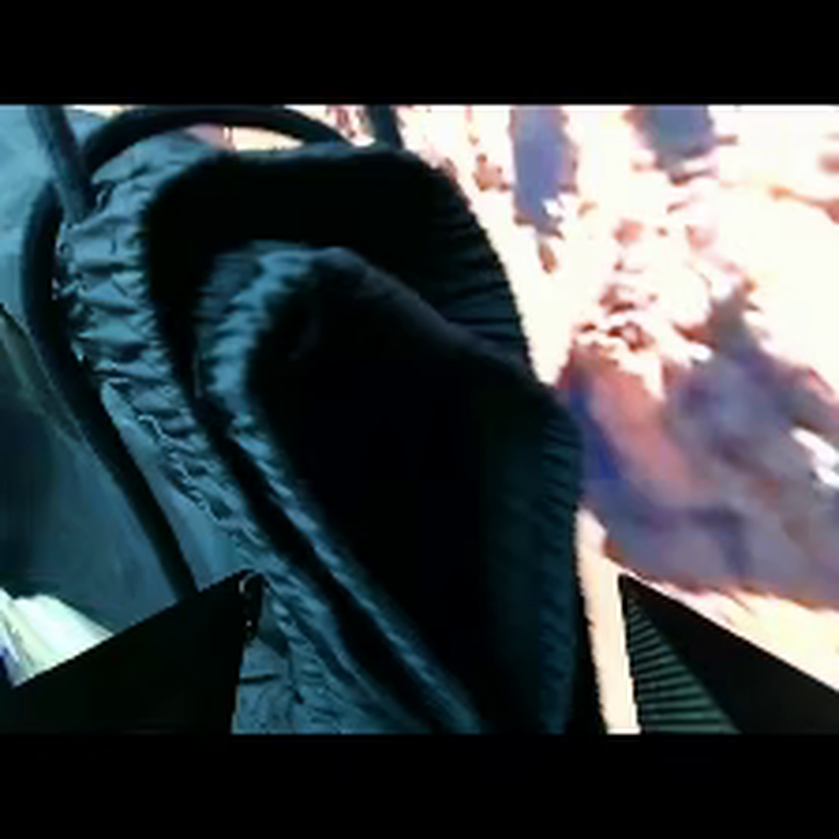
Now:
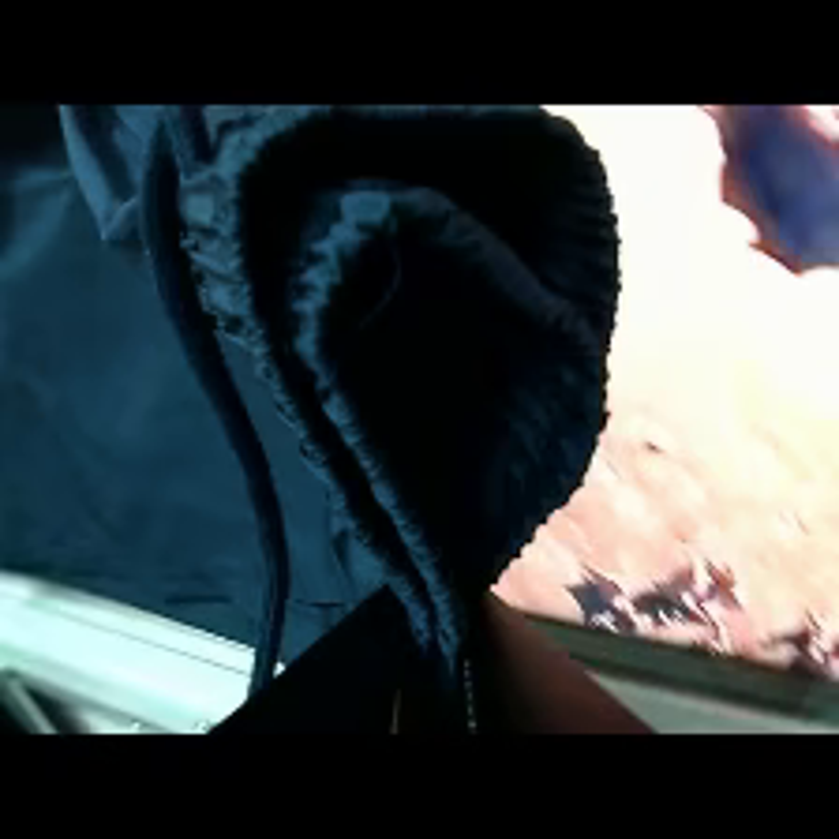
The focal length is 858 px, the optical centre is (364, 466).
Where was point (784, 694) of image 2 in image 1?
out of view
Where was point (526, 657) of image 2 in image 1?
on the gripper
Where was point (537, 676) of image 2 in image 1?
on the gripper
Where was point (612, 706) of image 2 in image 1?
on the gripper
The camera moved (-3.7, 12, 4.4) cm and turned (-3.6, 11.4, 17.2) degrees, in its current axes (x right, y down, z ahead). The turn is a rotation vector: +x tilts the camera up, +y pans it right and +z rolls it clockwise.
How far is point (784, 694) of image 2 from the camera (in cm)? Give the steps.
In image 1: out of view, so can't triangulate
Depth ≈ 30.8 cm
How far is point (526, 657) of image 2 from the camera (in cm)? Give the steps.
In image 1: it moves with the camera, so can't triangulate
Depth ≈ 12.6 cm
